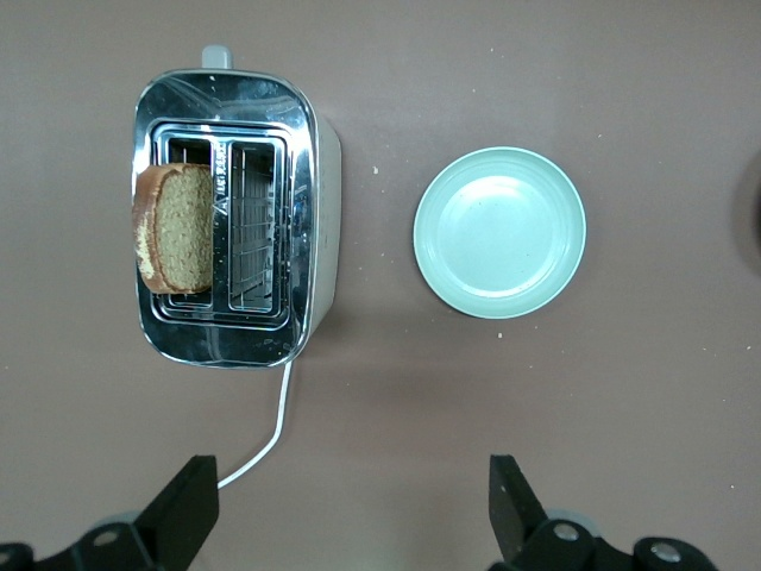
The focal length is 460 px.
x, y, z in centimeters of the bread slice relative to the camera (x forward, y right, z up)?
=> [35.2, -16.2, 6.3]
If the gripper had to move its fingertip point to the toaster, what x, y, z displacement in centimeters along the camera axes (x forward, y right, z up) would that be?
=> [21.0, -8.2, 17.6]
